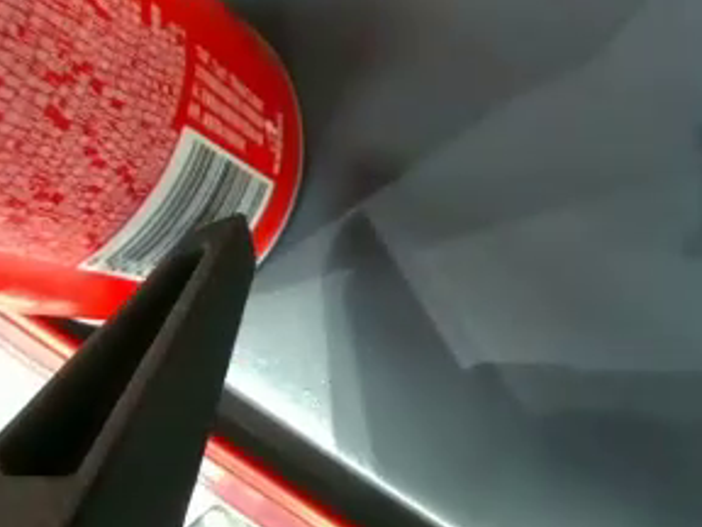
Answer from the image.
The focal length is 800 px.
Guess how far pixel <32, 503> is from the lens. Use centimeters. Answer in JSON.
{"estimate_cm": 8.1}
How far back from the lens is pixel <332, 315>, in centimeters? Answer in JSON.
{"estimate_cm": 15.8}
Which sits closer to the camera, pixel <137, 520> or pixel <320, 313>, in this frame? Answer in JSON.
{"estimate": "pixel <137, 520>"}
Depth to pixel <622, 398>, please. Use centimeters. Answer in JSON.
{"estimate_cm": 14.1}
Can you tell how far pixel <639, 274> is from the camera, in centimeters? Answer in JSON.
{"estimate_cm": 14.4}
distance camera pixel <532, 137>
Use centimeters. Answer in JSON.
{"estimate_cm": 15.4}
